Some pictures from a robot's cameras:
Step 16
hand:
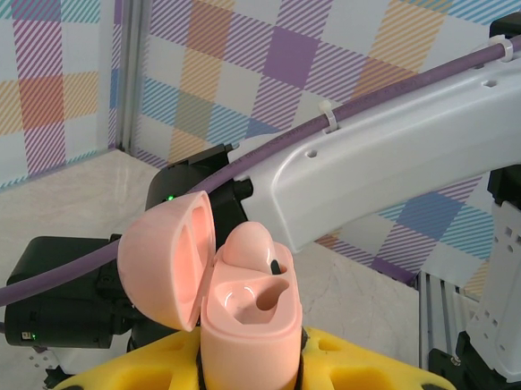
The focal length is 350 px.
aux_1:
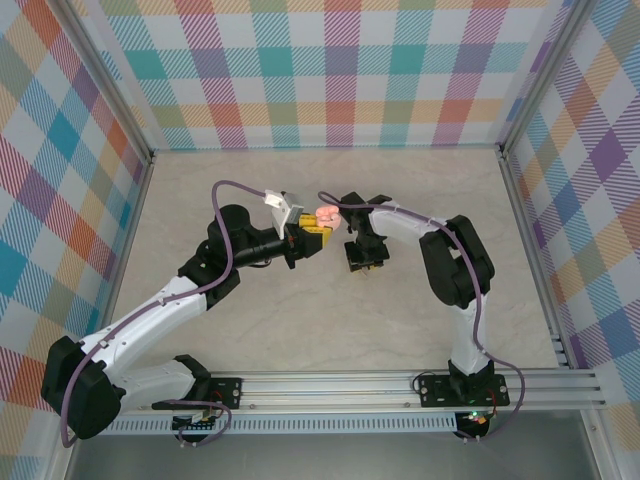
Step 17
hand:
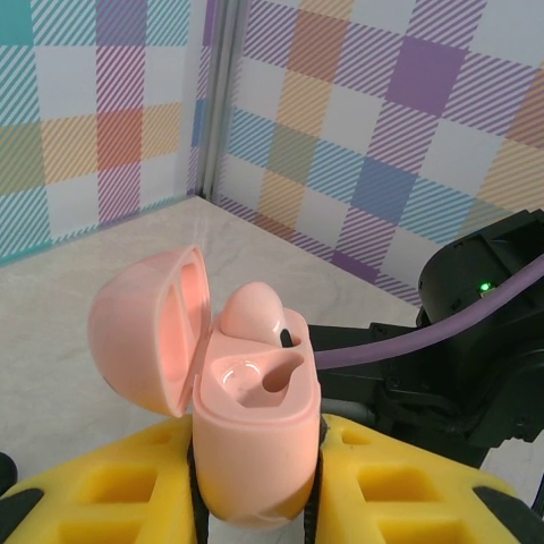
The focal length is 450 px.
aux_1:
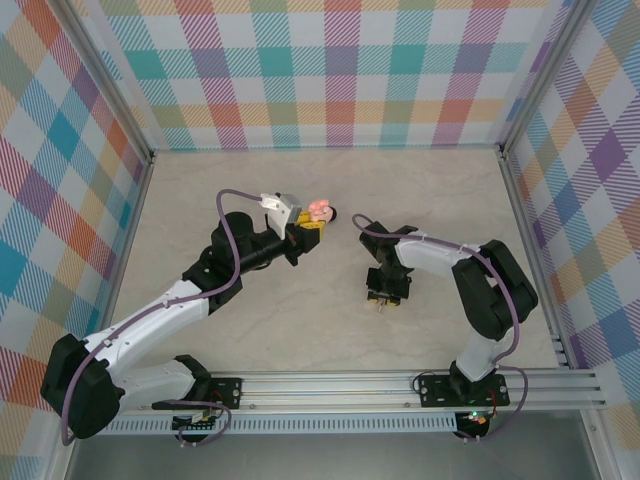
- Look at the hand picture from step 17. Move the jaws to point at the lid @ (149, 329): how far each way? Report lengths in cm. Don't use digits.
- left: two centimetres, up: four centimetres
